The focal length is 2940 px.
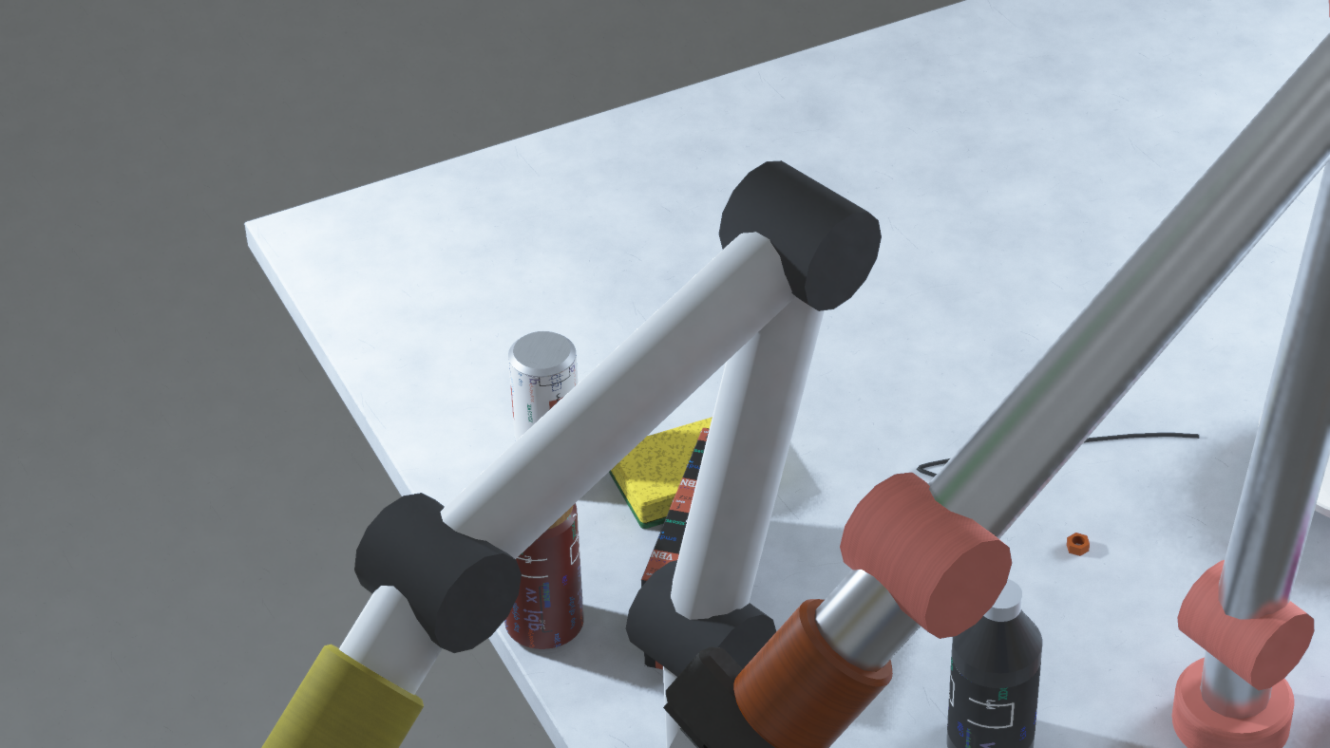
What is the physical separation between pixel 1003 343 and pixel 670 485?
1.129ft

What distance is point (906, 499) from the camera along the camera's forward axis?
1627 mm

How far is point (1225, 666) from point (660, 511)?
0.474m

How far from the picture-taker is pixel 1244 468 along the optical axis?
2362 mm

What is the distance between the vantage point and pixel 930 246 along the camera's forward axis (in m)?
2.584

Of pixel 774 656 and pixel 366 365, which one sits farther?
pixel 366 365

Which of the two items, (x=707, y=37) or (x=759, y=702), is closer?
(x=759, y=702)

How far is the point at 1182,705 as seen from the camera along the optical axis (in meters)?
2.130

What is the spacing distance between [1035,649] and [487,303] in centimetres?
67.9

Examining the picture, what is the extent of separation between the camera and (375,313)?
2.534 m

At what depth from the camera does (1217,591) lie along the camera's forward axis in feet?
6.799

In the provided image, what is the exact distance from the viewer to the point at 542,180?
2668 millimetres

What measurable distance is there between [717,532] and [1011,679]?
0.280 m

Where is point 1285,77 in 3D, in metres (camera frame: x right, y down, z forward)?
(0.582, -0.278, 2.758)

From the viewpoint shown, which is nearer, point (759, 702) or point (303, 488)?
point (759, 702)

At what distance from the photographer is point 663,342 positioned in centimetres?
178.9

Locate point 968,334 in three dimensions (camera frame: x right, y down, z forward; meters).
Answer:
(0.257, -0.033, 2.494)

